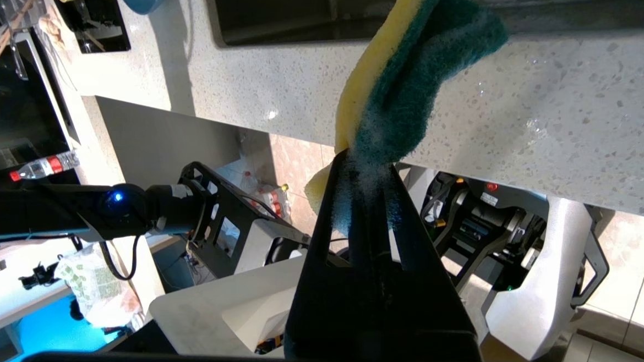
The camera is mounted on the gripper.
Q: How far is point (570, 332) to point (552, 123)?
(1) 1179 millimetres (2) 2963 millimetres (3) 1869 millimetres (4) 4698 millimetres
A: 1
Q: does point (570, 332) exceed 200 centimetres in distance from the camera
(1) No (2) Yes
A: 1
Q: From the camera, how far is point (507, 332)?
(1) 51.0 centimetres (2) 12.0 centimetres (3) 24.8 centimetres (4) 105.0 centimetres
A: 4
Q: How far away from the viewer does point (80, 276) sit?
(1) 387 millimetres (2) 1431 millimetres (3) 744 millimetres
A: 2
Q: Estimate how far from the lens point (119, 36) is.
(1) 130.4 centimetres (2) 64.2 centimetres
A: 2
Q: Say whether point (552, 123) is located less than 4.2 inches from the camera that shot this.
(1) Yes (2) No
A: 2
